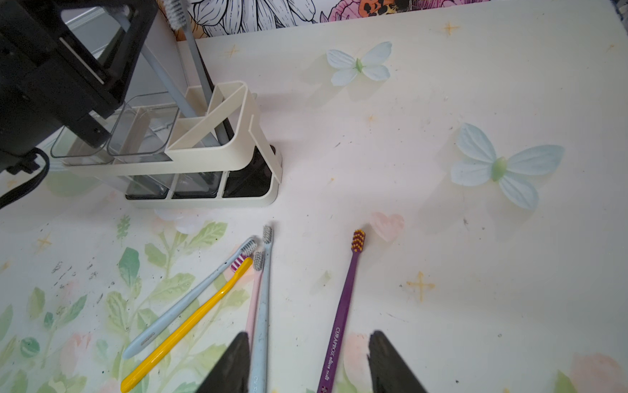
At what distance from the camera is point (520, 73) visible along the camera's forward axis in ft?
1.094

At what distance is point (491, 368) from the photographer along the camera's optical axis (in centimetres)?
21.0

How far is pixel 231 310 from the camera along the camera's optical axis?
10.57 inches

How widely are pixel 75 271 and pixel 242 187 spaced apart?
264mm

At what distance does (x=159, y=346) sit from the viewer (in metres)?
0.257

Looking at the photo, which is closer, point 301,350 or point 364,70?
point 301,350

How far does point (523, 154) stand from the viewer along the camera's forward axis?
28.6cm

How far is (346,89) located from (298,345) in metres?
0.330

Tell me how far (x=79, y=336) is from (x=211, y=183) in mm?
236

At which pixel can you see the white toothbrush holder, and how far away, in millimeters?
(208, 157), 230 millimeters

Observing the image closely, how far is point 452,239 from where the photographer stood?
0.260m

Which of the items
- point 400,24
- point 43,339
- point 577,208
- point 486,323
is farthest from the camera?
point 400,24

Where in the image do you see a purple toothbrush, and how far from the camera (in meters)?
(343, 307), 0.245 meters

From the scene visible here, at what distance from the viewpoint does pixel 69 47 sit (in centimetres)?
14.3

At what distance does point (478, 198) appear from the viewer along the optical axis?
27.4 cm

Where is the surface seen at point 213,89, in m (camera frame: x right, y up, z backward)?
(-0.104, 0.102, -0.248)

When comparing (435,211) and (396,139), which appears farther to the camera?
(396,139)

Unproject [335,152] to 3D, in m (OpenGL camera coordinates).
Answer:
(0.029, 0.056, -0.332)

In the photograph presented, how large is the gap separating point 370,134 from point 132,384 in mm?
389

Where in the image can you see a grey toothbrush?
[156, 71]
